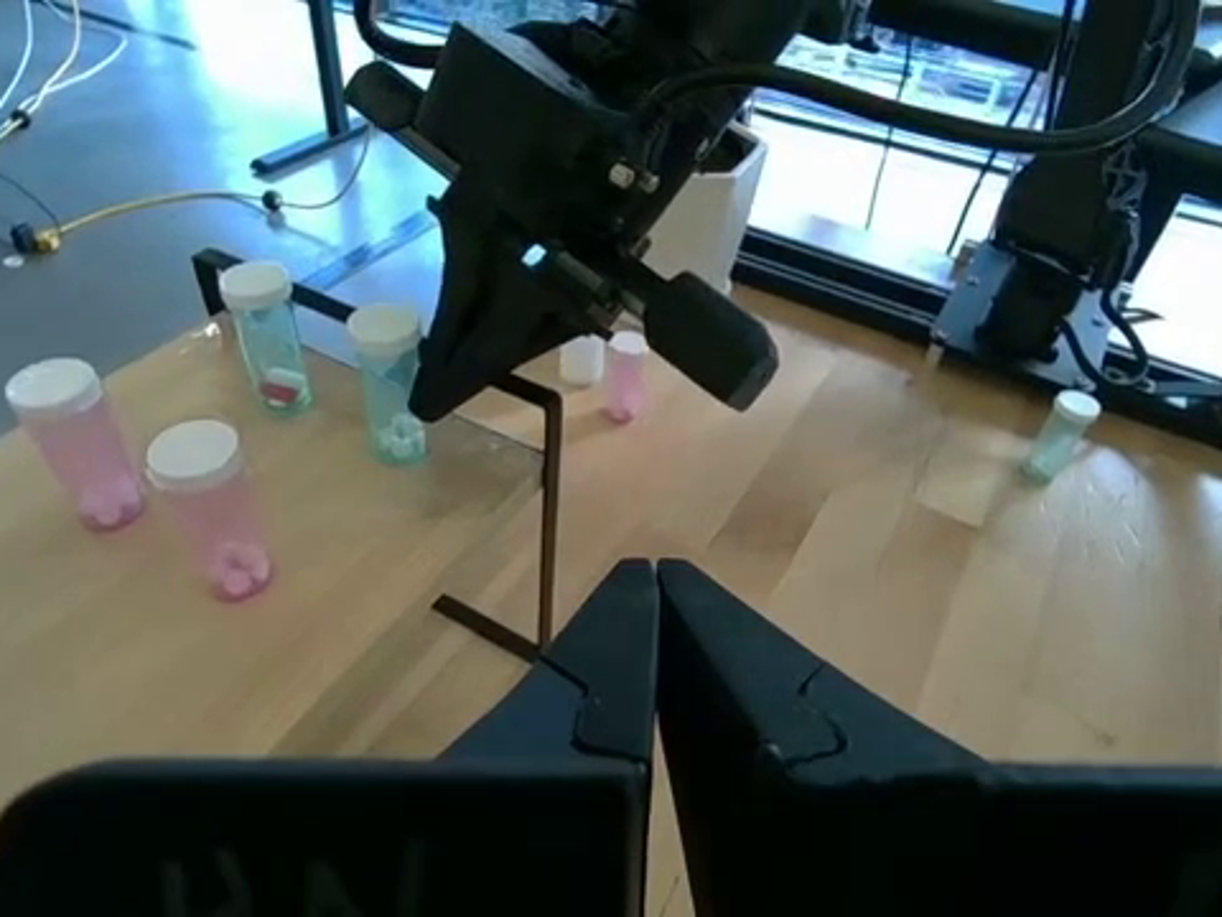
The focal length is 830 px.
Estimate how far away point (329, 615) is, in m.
0.283
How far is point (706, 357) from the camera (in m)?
0.262
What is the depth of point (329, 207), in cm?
267.4
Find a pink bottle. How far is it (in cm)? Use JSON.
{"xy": [54, 390], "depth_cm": 27.2}
